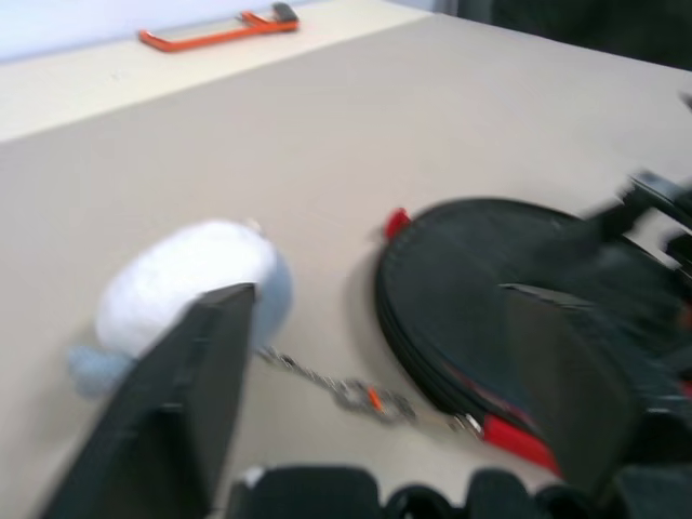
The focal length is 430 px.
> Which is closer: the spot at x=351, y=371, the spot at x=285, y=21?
spot at x=351, y=371
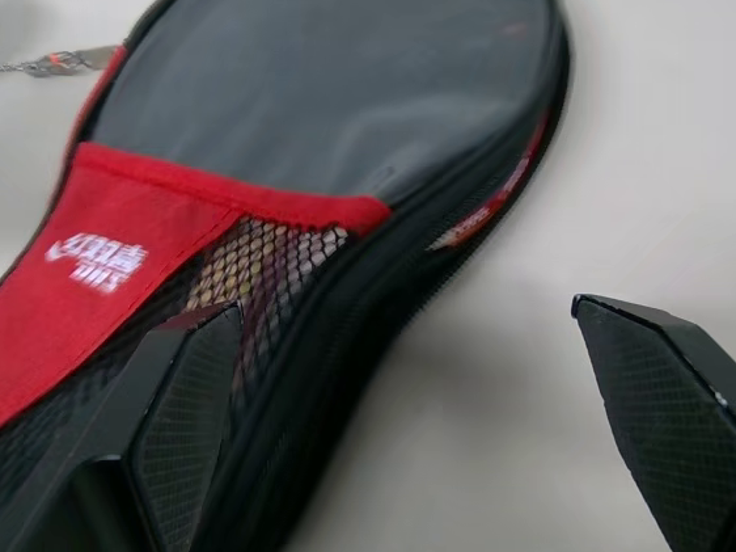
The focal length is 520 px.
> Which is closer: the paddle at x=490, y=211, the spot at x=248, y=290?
spot at x=248, y=290
